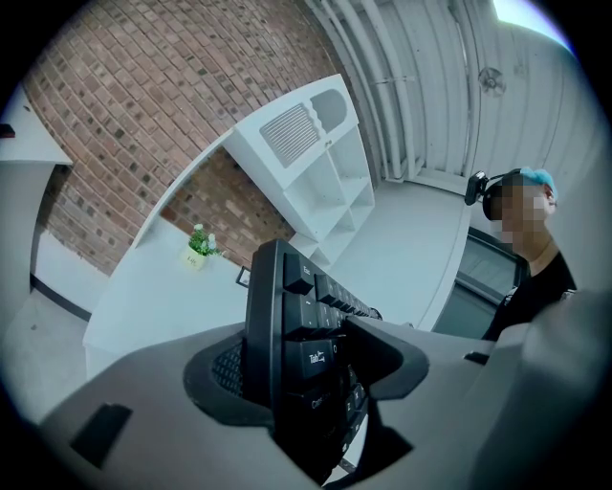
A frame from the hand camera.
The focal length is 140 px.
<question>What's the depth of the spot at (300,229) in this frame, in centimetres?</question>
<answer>94.6 centimetres.</answer>
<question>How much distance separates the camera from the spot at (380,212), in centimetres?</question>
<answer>144.4 centimetres.</answer>
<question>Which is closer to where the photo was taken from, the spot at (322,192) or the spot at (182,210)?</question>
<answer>The spot at (182,210).</answer>
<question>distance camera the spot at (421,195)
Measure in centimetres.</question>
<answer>131.4 centimetres.</answer>
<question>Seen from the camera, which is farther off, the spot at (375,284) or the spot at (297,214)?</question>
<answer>The spot at (375,284).</answer>
